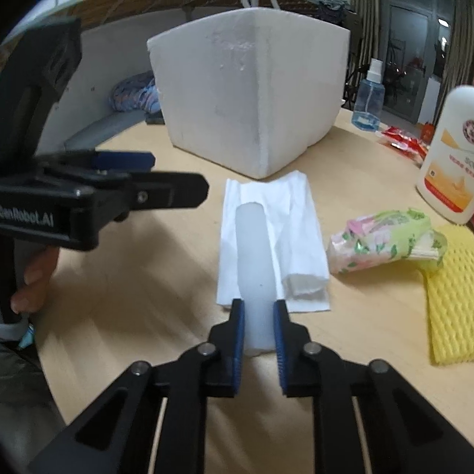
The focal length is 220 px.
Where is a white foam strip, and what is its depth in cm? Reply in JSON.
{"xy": [254, 263], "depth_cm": 14.1}
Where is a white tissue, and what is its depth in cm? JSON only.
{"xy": [305, 233], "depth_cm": 13.5}
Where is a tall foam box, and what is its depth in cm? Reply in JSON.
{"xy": [251, 91], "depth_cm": 13.9}
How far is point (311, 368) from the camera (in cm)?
7.2
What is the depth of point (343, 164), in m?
0.232
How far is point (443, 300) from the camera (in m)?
0.108
